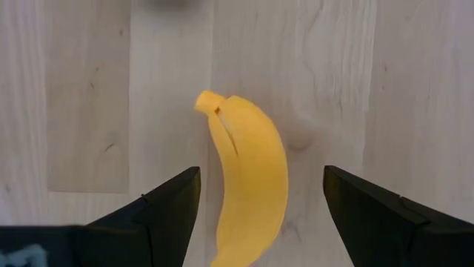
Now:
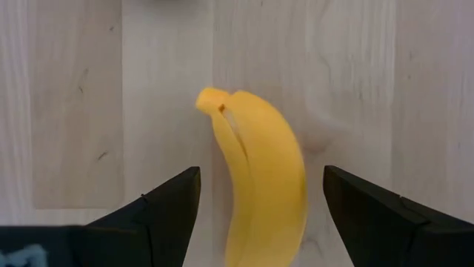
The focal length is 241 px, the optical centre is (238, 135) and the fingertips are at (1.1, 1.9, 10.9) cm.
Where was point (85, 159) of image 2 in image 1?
[93, 149]
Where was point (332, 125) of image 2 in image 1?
[314, 126]
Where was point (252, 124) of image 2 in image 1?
[243, 127]
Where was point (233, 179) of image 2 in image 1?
[225, 176]
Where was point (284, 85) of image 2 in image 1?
[273, 89]
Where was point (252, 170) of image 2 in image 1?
[242, 169]
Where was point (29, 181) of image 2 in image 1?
[45, 166]
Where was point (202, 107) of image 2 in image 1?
[200, 109]
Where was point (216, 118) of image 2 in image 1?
[212, 119]
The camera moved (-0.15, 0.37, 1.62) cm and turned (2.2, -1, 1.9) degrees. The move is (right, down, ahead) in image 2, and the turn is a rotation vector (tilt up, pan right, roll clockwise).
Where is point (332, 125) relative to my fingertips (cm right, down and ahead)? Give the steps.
Match in image 1: (314, 126)
Lens distortion: small
Corrected for the turn = (314, 126) rotated by (-2.2, 1, -1.9) degrees = (318, 133)
Parallax in x = 318 - 332 = -14 px
Pixels from centre = 318 - 238 = 80 px
Depth = (focal length * move right - pixels from centre * move ahead) / parallax = (241 * (-0.15) - 80 * 1.62) / (-14) = (-36.15 - 129.6) / (-14) = -165.75 / (-14) = 11.8 cm
Right of the camera = (x - centre x) * depth / focal length = (332 - 238) * 11.8 / 241 = 4.6 cm
Down from the camera = (y - centre y) * depth / focal length = (125 - 135) * 11.8 / 241 = -0.5 cm
From the fingertips = (right, down, depth) - fingertips = (4.6, -0.5, 11.8) - (1.1, 1.9, 10.9) = (3.5, -2.4, 0.9) cm
Would the fingertips close on that exact spot? no
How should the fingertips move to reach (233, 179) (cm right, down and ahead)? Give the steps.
Match in image 1: (225, 176)
Lens distortion: small
Corrected for the turn = (225, 176) rotated by (-2.2, 1, -1.9) degrees = (231, 186)
Parallax in y = 186 - 179 = 7 px, too small to triangulate
Estimated depth ≈ 10.0 cm
Right of the camera = (x - centre x) * depth / focal length = (233 - 238) * 10.0 / 241 = -0.2 cm
Down from the camera = (y - centre y) * depth / focal length = (179 - 135) * 10.0 / 241 = 1.8 cm
From the fingertips = (right, down, depth) - fingertips = (-0.2, 1.8, 10.0) - (1.1, 1.9, 10.9) = (-1.3, -0.1, -0.9) cm
Would the fingertips close on that exact spot? yes
